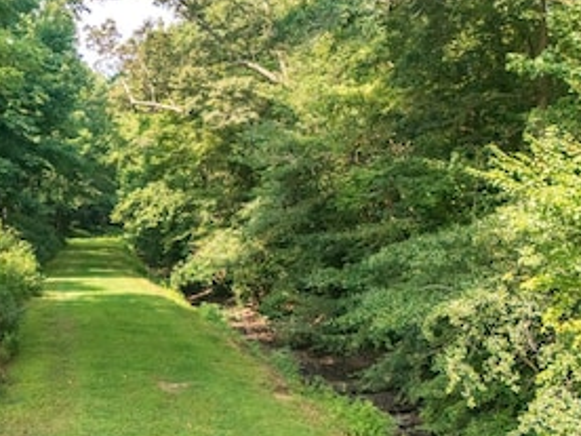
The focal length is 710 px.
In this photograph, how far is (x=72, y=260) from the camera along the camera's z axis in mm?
28247

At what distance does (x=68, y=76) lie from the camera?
27.1 m

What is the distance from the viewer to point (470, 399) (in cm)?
881

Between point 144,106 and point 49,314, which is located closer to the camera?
point 49,314

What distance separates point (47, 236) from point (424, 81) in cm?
1899

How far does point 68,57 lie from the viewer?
2972cm

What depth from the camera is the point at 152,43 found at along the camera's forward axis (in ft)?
76.2

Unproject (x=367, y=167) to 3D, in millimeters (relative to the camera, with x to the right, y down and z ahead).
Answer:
(1380, -953, 13866)

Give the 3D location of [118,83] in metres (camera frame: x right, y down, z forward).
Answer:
(-6.22, -4.90, 25.05)

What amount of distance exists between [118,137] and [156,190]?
6686 mm

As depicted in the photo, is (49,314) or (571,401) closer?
(571,401)

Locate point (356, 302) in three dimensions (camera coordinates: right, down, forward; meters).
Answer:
(1.09, 1.46, 12.73)

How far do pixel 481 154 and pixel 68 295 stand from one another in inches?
414

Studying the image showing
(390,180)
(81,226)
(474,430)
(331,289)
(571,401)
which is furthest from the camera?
(81,226)

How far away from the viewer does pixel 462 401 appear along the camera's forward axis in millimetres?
10106

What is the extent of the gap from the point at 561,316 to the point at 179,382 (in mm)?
5047

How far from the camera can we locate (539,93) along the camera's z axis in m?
12.5

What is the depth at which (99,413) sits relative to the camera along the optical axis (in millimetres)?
8457

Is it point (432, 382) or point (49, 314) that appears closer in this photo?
point (432, 382)

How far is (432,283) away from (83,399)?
5068mm

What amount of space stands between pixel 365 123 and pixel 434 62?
1866mm

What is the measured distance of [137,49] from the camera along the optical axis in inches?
928

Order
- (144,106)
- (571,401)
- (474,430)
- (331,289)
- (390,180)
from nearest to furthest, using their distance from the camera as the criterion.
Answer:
(571,401), (474,430), (390,180), (331,289), (144,106)
